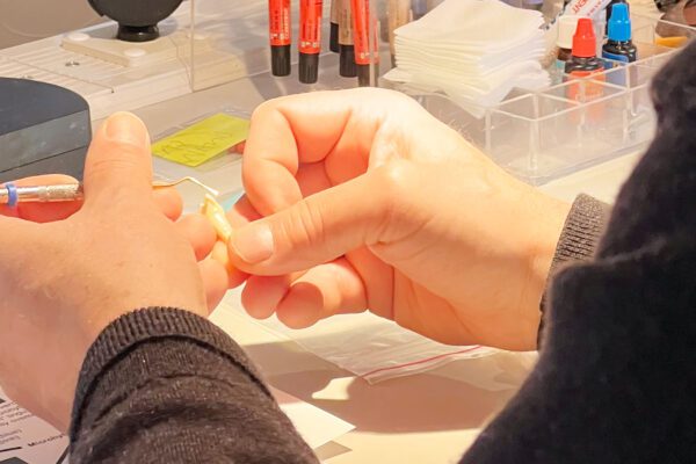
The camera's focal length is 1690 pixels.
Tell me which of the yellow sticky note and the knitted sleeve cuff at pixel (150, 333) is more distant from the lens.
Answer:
yellow sticky note
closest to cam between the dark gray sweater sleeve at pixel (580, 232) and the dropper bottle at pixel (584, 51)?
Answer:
dark gray sweater sleeve
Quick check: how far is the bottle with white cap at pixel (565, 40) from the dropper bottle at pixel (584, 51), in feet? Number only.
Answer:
0.1
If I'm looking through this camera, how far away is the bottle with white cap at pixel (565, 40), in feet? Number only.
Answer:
4.3
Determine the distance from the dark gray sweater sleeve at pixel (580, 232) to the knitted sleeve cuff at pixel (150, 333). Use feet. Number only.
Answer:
1.0
